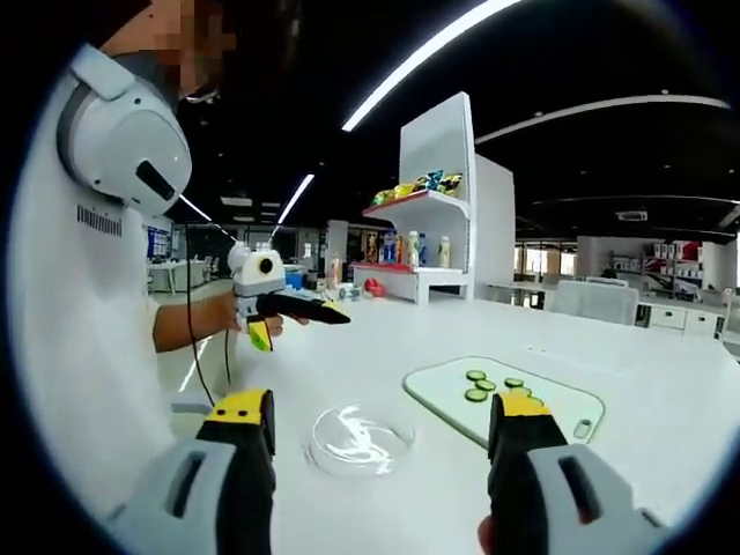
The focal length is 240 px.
[request] How far from the camera would you say the dish at pixel 361,439 is? [inches] Format: JSON
[reply] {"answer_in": 8.4}
[request] What depth would a depth sensor at the camera report for the surface at 511,191? [inches] Format: JSON
[reply] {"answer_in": 128.4}
[request] From the viewpoint of this shot, is the board at pixel 555,399 under 8 inches away? Format: JSON
[reply] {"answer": false}
